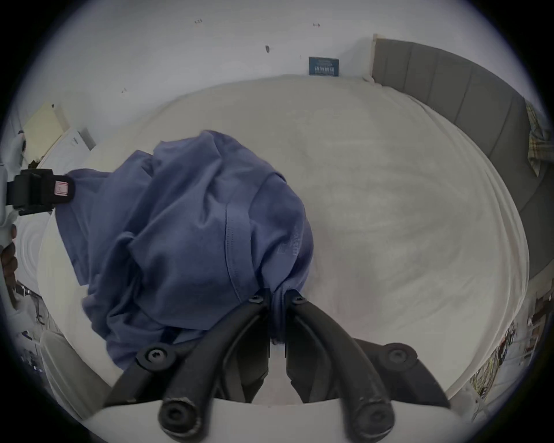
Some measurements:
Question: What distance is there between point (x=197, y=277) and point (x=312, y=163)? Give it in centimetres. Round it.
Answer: 18 centimetres

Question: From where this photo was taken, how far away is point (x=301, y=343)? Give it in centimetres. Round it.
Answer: 7 centimetres

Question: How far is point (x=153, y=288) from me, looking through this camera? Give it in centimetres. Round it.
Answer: 12 centimetres

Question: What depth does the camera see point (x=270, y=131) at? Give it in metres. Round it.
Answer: 0.25 metres

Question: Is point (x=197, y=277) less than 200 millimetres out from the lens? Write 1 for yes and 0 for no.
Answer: 1

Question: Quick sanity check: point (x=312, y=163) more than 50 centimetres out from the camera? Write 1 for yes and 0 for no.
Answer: 0

